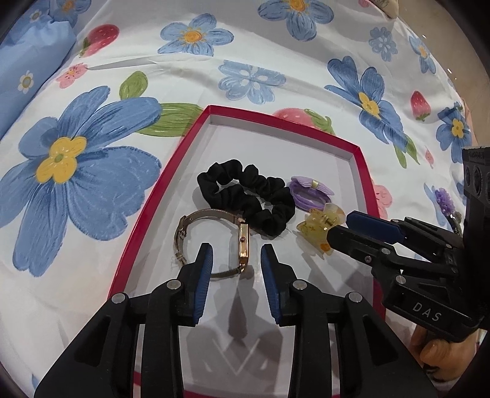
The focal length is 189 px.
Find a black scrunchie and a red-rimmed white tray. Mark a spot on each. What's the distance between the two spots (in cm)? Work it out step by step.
Black scrunchie: at (245, 192), depth ≈ 16.3 cm
Red-rimmed white tray: at (355, 149), depth ≈ 21.6 cm
Offset in the image plane ≈ 16.8 cm
Depth offset = 21.6 - 16.3 = 5.3 cm
Straight-line distance = √(offset in the image plane² + depth offset²) = √(16.8² + 5.3²) = 17.6 cm
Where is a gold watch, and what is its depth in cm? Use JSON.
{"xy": [243, 242], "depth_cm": 13.4}
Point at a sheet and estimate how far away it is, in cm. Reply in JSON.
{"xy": [91, 183], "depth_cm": 14.8}
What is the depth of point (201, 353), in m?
0.10
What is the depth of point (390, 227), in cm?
11.9
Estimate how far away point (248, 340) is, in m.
0.11
